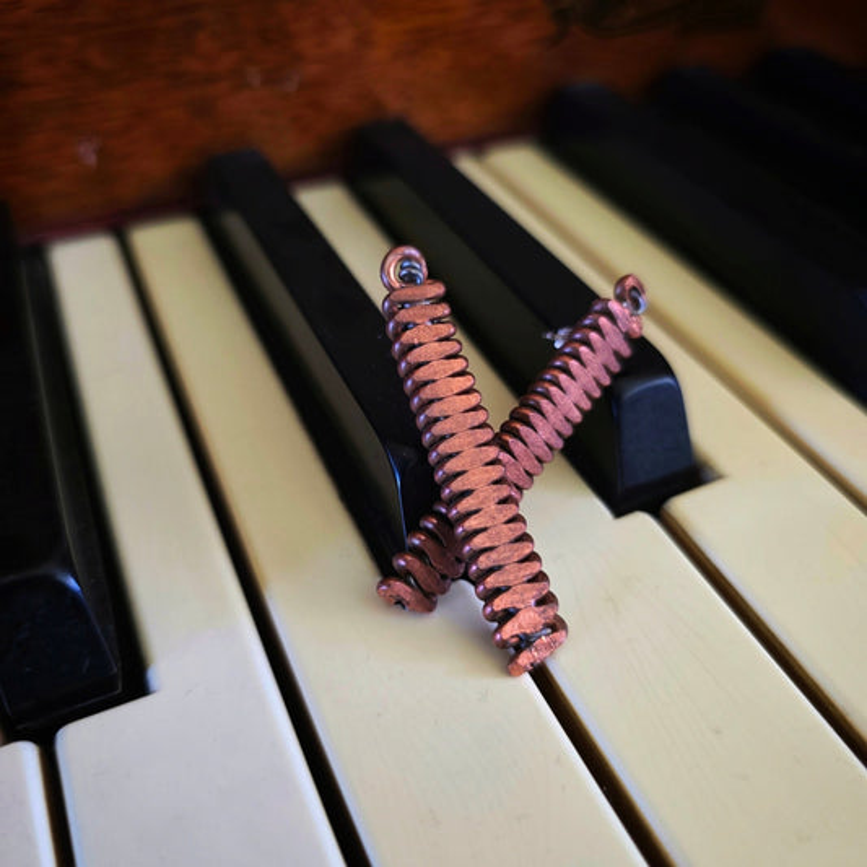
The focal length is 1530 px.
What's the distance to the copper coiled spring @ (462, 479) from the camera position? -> 174 mm
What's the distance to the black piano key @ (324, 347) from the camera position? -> 200 mm
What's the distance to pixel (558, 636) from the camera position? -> 173 mm
